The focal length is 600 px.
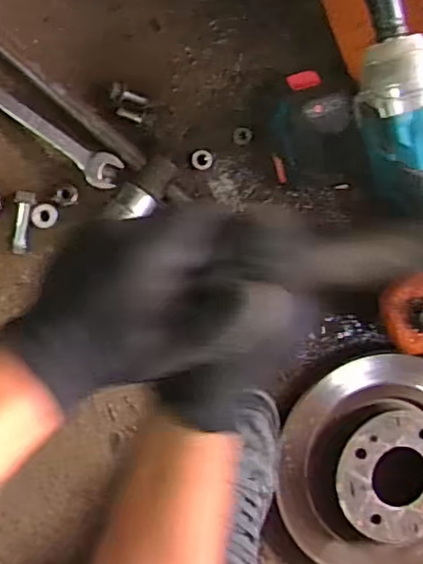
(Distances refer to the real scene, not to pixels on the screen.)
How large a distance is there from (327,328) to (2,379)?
0.435 m

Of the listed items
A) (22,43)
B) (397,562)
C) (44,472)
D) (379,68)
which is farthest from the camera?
(397,562)

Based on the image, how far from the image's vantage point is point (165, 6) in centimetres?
58.2

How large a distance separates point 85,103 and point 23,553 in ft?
1.476

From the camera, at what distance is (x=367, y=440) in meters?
0.639

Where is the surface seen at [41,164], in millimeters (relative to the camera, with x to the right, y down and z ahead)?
(-167, -116, 568)

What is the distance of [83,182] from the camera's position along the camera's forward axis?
1.882ft

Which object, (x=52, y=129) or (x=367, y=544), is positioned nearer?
(x=52, y=129)

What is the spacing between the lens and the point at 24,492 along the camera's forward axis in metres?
0.606

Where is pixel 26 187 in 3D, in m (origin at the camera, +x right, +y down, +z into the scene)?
(-0.181, -0.093, 0.570)

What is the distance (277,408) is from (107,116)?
0.337 metres

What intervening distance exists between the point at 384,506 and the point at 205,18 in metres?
0.527

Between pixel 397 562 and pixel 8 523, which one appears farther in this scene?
pixel 397 562

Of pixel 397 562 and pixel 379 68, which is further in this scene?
pixel 397 562

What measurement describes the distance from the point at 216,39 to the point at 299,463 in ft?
1.456

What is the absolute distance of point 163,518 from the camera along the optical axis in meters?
0.339

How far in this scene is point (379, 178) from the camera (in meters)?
0.438

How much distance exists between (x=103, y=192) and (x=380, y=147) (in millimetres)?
268

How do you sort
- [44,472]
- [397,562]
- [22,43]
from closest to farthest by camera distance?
[22,43], [44,472], [397,562]

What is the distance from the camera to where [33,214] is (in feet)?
1.870

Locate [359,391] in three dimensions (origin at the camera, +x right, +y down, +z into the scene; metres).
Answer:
(0.171, 0.125, 0.728)

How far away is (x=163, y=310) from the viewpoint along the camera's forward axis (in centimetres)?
31.5

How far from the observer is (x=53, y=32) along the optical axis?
0.560 m
